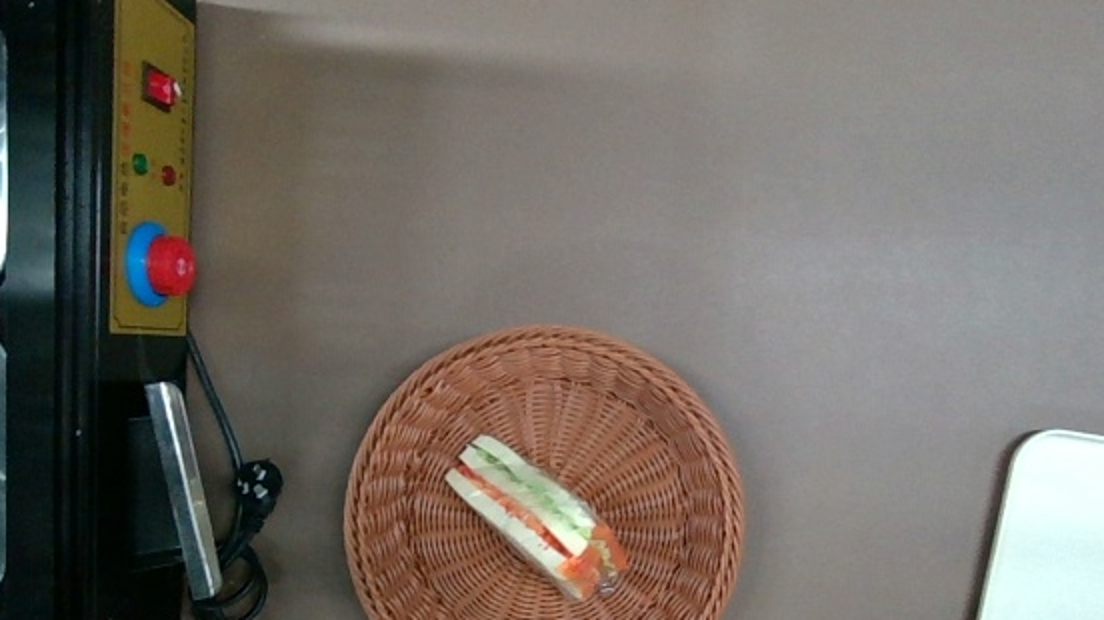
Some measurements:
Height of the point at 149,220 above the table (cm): 7.0
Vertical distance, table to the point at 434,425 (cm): 2.1
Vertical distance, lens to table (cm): 61.2
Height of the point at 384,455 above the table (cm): 4.7
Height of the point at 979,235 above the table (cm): 0.0
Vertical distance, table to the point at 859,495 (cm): 0.0
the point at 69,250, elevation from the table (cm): 13.4
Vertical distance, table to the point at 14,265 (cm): 14.2
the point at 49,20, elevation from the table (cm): 14.8
